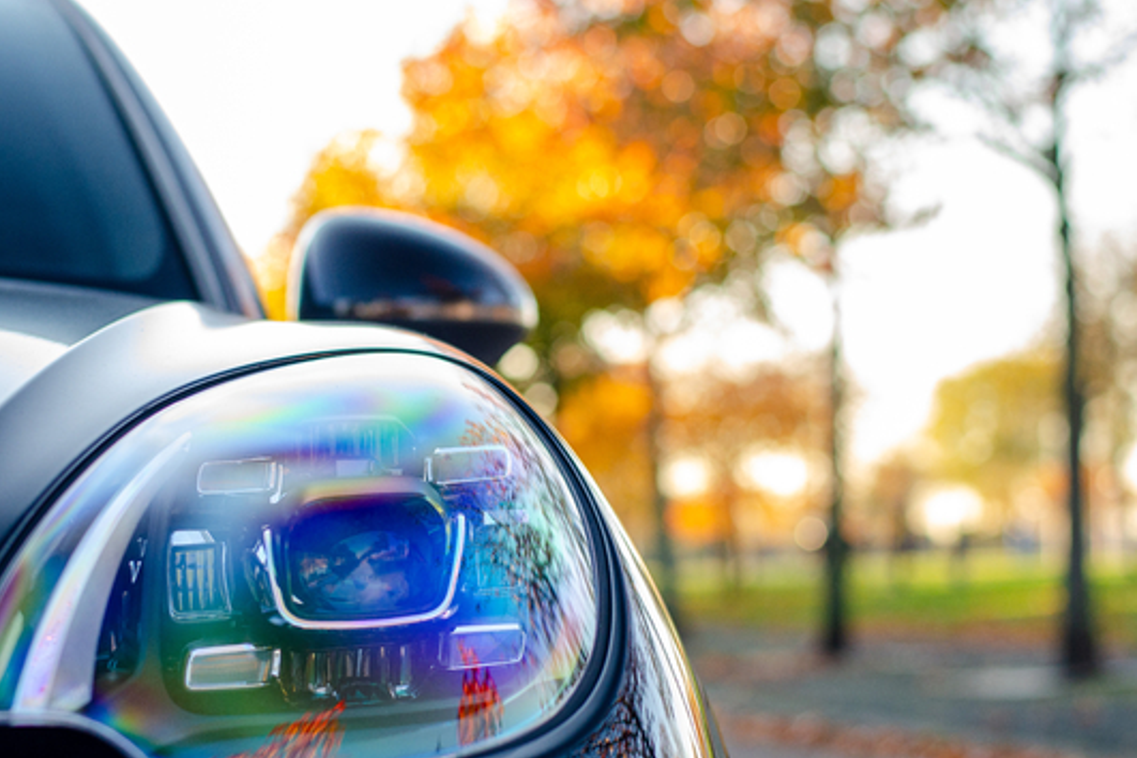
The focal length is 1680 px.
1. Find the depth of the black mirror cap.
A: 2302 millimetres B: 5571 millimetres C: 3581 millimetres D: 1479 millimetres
D
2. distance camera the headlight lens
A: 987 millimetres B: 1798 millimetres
A
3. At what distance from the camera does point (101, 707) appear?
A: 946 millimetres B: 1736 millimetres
A
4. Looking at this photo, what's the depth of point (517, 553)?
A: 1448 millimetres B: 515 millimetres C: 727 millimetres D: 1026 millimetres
D
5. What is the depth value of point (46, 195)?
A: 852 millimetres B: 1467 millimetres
B
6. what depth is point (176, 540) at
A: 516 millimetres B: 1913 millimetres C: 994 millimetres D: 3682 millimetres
C
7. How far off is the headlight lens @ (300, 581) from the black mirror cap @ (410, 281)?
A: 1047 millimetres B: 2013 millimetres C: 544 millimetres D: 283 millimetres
C
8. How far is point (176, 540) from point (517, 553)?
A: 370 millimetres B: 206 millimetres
B
